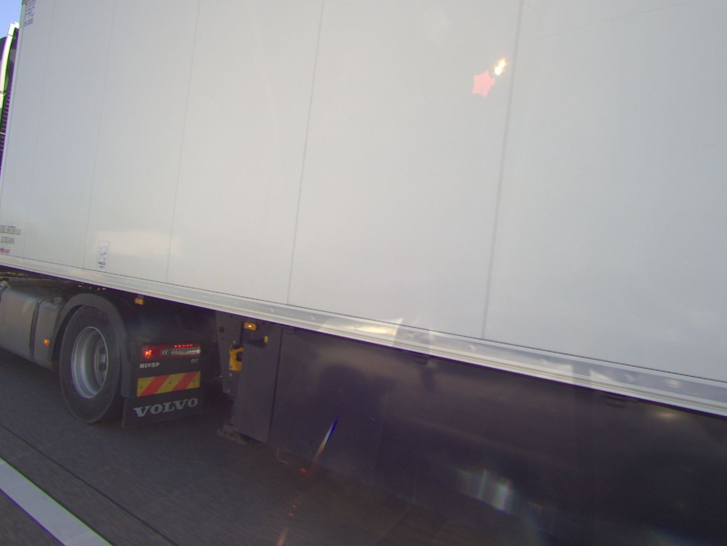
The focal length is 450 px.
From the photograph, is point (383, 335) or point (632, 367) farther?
point (383, 335)

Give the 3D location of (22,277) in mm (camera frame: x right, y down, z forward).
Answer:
(-3338, 43, 4613)

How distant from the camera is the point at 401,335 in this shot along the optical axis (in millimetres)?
2129

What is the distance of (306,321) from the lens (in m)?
2.54

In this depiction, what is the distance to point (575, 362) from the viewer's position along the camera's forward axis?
1.72 meters

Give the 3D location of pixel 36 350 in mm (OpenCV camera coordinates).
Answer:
(-3254, 744, 4655)

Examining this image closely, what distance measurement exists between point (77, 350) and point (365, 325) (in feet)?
10.3

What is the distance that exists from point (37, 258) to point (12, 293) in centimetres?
103

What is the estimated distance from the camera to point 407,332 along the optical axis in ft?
7.17

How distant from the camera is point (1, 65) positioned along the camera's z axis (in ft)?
19.0

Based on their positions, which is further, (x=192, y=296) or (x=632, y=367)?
(x=192, y=296)

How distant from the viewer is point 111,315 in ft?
13.4

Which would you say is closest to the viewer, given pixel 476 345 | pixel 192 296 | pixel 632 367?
pixel 632 367

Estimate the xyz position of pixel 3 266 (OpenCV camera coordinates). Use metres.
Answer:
(-3.89, -0.07, 5.10)

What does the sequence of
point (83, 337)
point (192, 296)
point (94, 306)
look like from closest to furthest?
point (192, 296), point (83, 337), point (94, 306)

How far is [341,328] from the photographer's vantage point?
2377 millimetres

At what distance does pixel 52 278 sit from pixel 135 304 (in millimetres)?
887

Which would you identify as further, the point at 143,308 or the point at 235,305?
the point at 143,308

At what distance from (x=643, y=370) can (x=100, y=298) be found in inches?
201

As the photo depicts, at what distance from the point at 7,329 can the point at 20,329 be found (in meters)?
0.45

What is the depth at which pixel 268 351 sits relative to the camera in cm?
320

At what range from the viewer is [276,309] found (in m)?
2.69

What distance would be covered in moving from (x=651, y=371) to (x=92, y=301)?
5.02 meters
